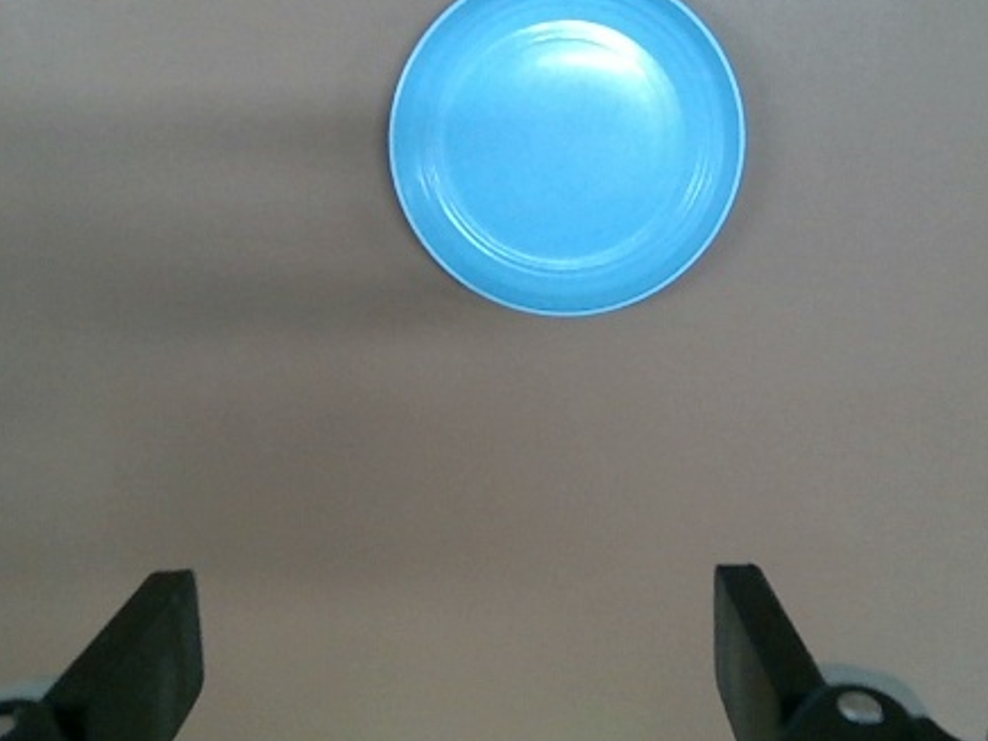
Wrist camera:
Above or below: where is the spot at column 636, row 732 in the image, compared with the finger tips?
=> below
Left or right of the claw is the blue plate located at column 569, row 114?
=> right
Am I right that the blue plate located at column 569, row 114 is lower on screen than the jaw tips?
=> no
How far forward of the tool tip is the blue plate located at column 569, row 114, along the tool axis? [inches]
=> 13.8
